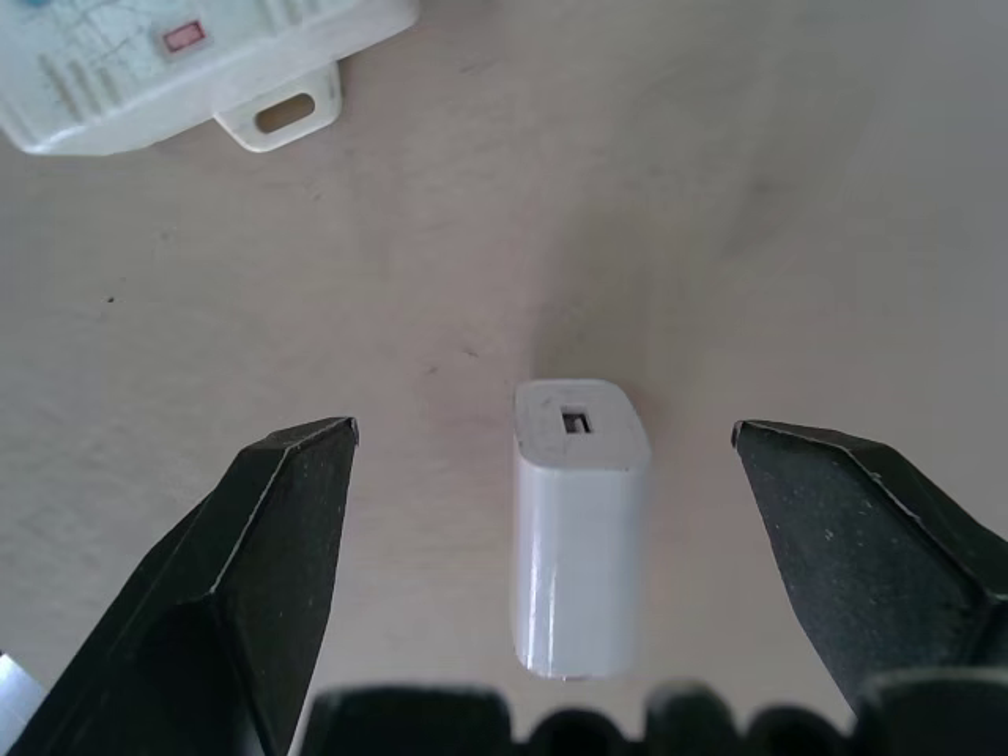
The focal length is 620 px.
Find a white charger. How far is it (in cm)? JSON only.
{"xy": [581, 518], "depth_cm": 10.4}
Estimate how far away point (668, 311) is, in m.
0.123
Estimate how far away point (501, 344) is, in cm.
12.5
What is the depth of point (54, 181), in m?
0.105
